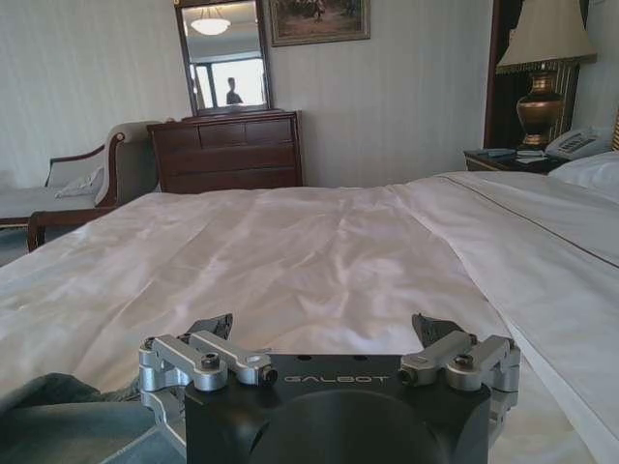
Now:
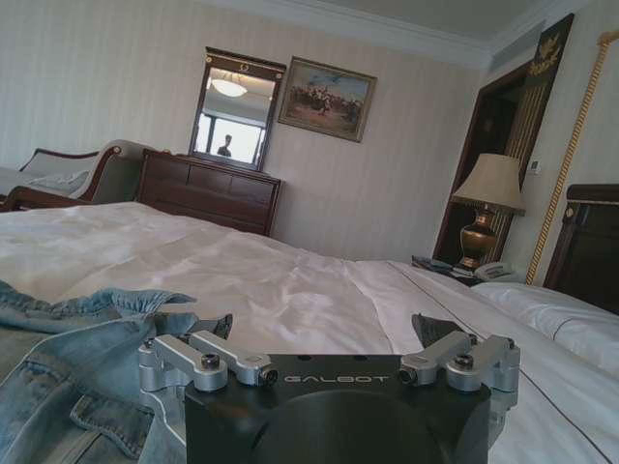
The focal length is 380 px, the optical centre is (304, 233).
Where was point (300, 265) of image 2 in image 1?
[345, 213]
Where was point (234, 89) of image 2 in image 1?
[217, 25]
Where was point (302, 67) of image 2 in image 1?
out of view
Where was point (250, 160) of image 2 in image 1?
[259, 99]
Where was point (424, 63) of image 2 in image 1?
out of view
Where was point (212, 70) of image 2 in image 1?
[184, 11]
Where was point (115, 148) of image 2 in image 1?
[118, 135]
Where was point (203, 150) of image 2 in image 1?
[210, 104]
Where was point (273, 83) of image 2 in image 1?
[253, 3]
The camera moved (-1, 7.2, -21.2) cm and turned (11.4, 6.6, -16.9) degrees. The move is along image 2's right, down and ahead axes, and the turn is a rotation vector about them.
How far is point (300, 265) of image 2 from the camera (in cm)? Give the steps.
In image 1: (345, 213)
Lens distortion: small
With the camera's turn undone = (345, 213) rotated by (-11.4, -6.6, 16.9) degrees = (295, 294)
Disparity in y = 294 - 265 = 29 px
Pixels from centre = 294 - 233 = 61 px
Depth = (focal length · move down - pixels from centre · move ahead) / disparity = (380 · 7.2 - 61 · (-21.2)) / 29 = (2736 - (-1293.2)) / 29 = 4029.2 / 29 = 138.9 cm
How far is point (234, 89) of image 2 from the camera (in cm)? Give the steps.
In image 1: (217, 25)
Lens distortion: small
With the camera's turn undone = (217, 25) rotated by (-11.4, -6.6, 16.9) degrees = (230, 90)
Disparity in x = 230 - 234 = -4 px, too small to triangulate
Estimated depth ≈ 351.0 cm
